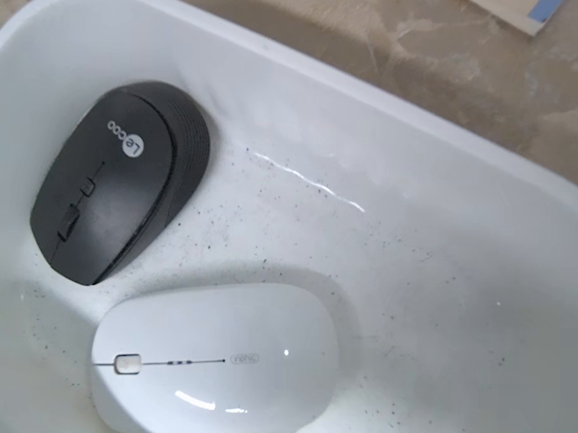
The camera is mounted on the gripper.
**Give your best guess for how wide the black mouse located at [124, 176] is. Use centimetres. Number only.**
5.9

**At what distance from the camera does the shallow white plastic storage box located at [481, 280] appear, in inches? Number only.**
7.4

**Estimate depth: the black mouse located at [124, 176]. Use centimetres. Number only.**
19.3

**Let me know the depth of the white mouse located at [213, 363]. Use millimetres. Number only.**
174

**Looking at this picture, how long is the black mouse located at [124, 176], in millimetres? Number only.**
101

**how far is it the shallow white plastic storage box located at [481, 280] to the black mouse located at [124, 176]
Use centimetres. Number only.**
16.3

